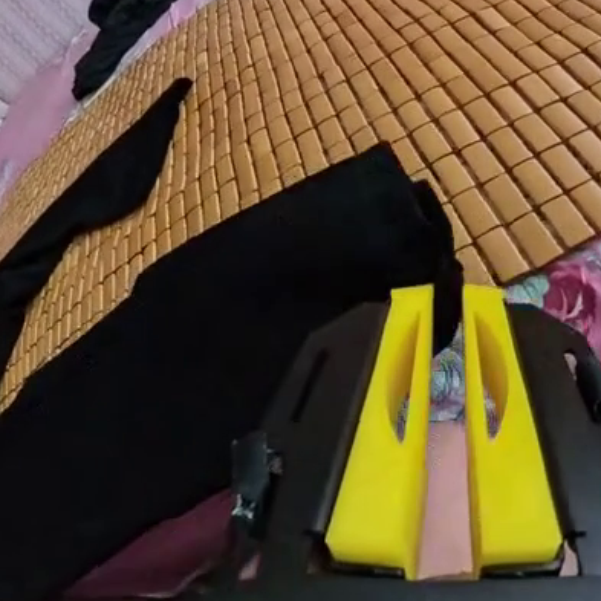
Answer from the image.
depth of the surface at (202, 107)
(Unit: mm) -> 545 mm
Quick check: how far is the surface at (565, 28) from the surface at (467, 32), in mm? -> 94 mm
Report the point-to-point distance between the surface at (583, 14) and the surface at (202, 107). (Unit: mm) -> 462 mm
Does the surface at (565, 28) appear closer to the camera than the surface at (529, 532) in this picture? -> nope
